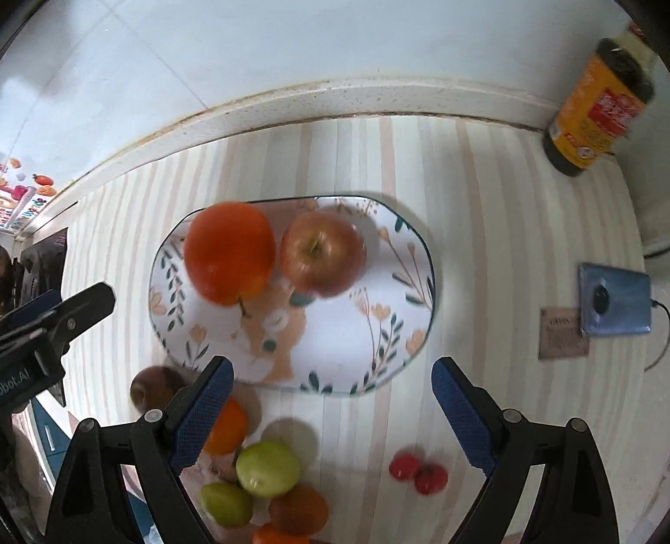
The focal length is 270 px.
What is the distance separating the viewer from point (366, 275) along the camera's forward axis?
21.9 centimetres

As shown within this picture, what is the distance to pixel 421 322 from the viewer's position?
0.19 m

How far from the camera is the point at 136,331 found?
26.9 cm

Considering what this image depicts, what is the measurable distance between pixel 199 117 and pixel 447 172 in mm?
284

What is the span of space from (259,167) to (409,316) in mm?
214

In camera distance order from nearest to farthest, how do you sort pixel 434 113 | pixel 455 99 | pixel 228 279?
1. pixel 228 279
2. pixel 455 99
3. pixel 434 113

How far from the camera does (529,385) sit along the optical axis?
18.1 centimetres

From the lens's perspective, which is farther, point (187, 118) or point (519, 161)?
point (187, 118)

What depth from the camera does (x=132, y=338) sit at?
0.27m

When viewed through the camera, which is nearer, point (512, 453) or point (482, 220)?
point (512, 453)

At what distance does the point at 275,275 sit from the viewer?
0.23 metres

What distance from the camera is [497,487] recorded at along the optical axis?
0.04m

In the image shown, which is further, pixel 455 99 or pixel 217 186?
pixel 217 186

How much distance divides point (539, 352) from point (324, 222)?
0.720 ft

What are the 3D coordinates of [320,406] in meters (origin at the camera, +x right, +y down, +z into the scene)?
(-0.012, 0.118, 0.215)

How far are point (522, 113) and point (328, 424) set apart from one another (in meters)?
0.38

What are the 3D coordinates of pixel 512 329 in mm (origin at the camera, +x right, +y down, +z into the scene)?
(156, 48, 195)

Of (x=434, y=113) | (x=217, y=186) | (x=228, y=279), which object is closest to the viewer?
(x=228, y=279)

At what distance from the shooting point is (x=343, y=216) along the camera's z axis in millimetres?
221

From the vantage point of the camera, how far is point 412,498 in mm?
181

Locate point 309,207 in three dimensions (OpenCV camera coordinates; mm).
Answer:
(-21, -55, 221)

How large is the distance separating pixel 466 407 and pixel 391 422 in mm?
153

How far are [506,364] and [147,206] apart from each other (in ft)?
1.50
